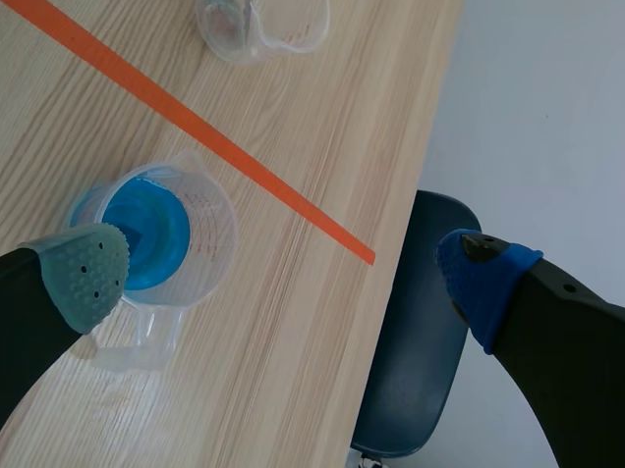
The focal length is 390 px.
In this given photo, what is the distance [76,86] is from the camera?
0.887 feet

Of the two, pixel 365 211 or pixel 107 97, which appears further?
pixel 365 211

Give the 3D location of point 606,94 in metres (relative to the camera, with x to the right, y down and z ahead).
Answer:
(0.662, -0.314, 0.841)

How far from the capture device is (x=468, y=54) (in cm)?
97.3

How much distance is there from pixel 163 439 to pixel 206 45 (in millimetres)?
349

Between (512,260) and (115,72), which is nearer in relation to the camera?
(512,260)

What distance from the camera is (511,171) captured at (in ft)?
3.407

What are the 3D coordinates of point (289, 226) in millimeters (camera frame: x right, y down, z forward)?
(-25, -9, 429)

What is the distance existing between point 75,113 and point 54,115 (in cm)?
1.3

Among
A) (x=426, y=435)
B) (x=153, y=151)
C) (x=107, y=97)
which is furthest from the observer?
(x=426, y=435)

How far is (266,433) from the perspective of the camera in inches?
16.56

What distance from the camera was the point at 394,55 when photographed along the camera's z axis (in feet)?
1.859

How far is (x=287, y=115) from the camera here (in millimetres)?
419

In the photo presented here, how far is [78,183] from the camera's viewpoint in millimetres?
275

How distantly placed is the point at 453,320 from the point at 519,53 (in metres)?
0.693

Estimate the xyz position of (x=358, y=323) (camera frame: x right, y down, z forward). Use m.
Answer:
(0.064, 0.124, 0.535)

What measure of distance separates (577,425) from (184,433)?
0.353 m

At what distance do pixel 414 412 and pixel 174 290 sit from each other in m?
0.444

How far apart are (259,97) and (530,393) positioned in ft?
1.203

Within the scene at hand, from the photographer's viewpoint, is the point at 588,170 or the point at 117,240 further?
the point at 588,170

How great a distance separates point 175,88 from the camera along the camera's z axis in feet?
1.061

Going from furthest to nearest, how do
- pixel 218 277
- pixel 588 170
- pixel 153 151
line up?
pixel 588 170 > pixel 153 151 > pixel 218 277

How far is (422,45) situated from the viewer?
62.6 centimetres
